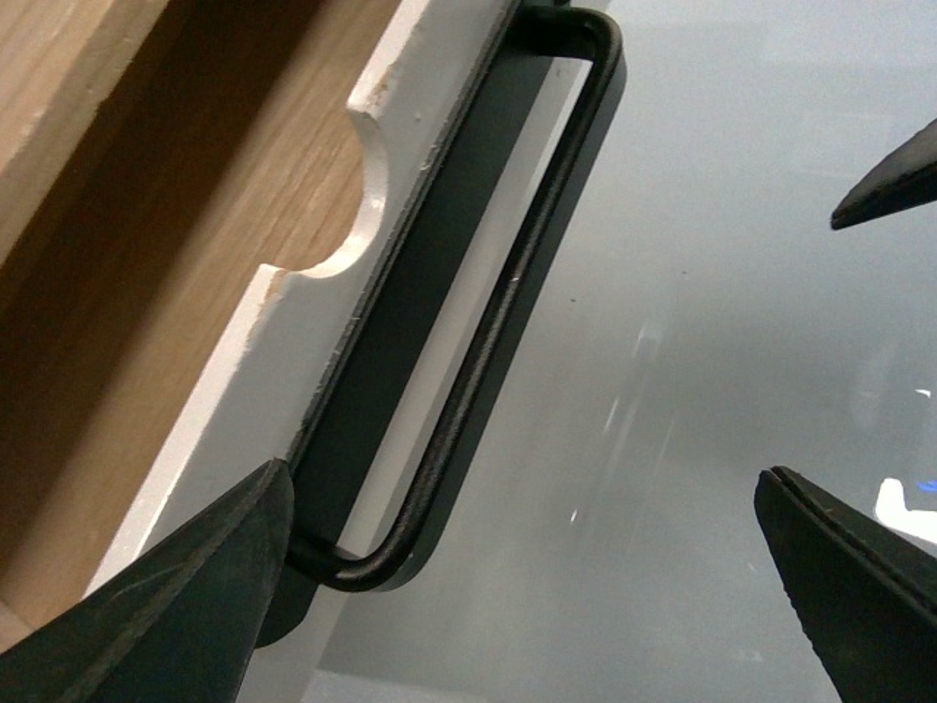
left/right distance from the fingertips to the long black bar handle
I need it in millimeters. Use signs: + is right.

20

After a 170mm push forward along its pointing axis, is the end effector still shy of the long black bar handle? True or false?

False.

